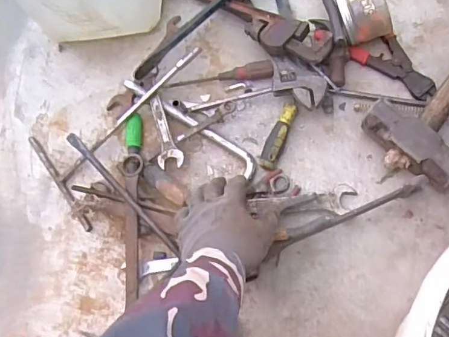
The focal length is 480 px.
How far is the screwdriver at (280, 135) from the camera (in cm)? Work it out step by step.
Opposite edges: (292, 100), (264, 169)
Real span across the line of sight ≈ 10.7 cm
Span in the image = √((292 - 264)² + (169 - 100)²) = 74 px
Depth = focal length × real span / span in the image = 480 × 10.7 / 74 = 69.4 cm
